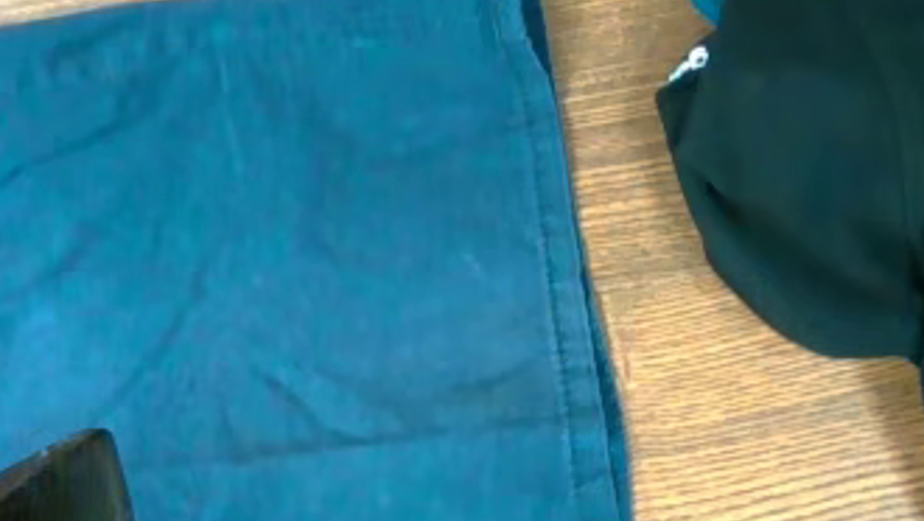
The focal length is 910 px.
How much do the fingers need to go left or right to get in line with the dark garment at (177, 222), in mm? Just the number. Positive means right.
-142

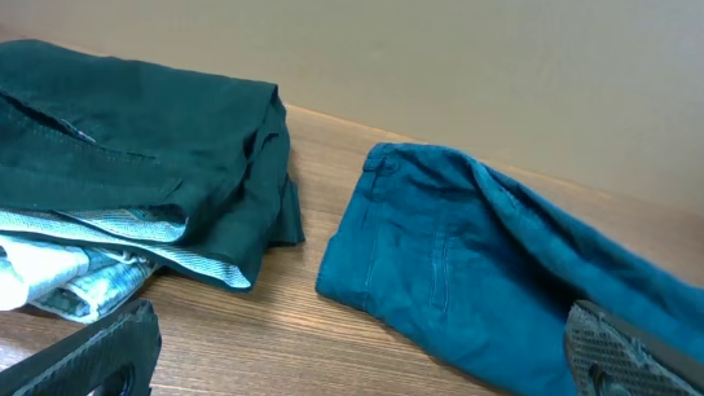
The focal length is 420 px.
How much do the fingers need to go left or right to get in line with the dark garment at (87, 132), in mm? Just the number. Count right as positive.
-204

